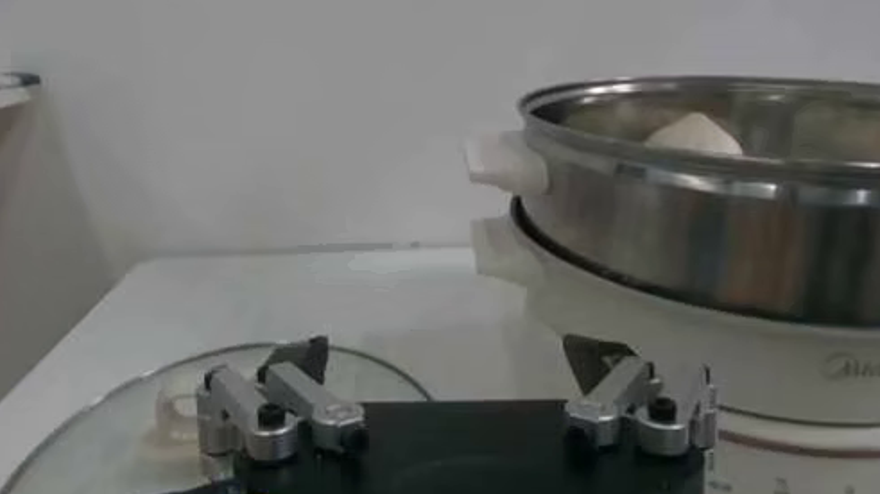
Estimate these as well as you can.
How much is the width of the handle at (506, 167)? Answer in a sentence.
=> It's about 0.046 m across.
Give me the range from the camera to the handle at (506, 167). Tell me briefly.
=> Looks like 0.341 m.
